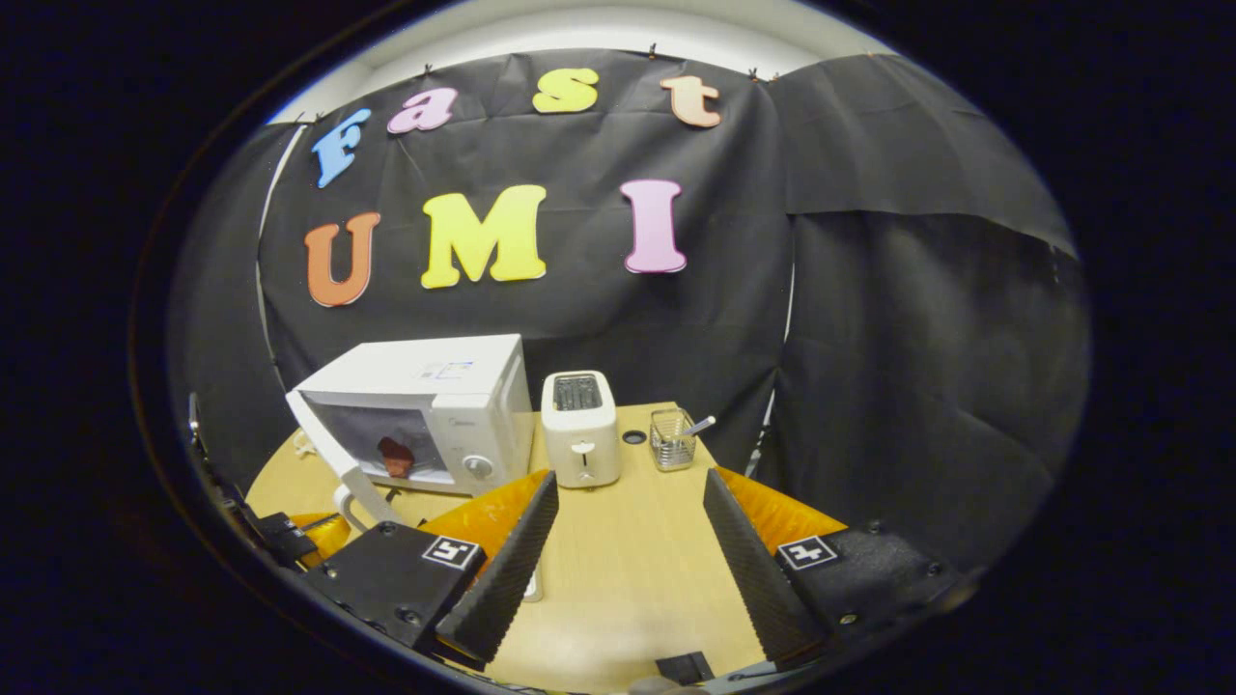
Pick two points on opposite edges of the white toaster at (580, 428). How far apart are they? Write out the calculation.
Physical size ≈ 11.5 cm
Edge pixels: (544, 433), (617, 425)
Apparent size = √((617 − 544)² + (433 − 425)²) = 73 px
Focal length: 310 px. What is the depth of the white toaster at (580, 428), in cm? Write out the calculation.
Distance from the camera = focal length × physical size ÷ apparent size = 310 × 11.5 ÷ 73 = 48.8 cm
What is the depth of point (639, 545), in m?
0.372
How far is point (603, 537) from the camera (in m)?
0.391
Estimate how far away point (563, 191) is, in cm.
73.0
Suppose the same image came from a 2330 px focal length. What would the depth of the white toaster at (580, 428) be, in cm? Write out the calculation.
Distance from the camera = focal length × physical size ÷ apparent size = 2330 × 11.5 ÷ 73 = 367.1 cm
